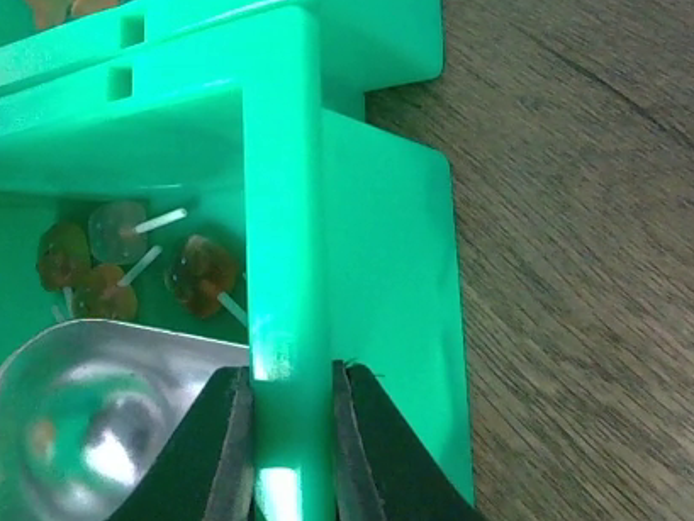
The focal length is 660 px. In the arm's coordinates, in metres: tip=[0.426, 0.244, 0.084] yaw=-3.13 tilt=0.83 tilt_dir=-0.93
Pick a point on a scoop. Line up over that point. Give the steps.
Scoop: pixel (70, 423)
Going straight down, the gripper lands at: (400, 378)
Gap right in the picture ≈ -0.083 m
Gap up in the picture ≈ -0.015 m
Picture right, in the arm's axes = (cos(yaw), sin(yaw)) = (cos(-3.13), sin(-3.13)) = (-1.000, -0.012)
Picture up, in the arm's axes = (-sin(yaw), cos(yaw)) = (0.012, -1.000)
Move = gap right * picture right + gap up * picture up = -0.083 * (-1.000, -0.012) + (-0.015) * (0.012, -1.000) = (0.083, 0.016) m
Goal = tip + move = (0.426, 0.244) + (0.083, 0.016) = (0.509, 0.260) m
Length of the move = sqrt(0.083^2 + 0.016^2) = 0.085 m
Lined up before moving (within 0.02 m)? 0.085 >= 0.02, so no
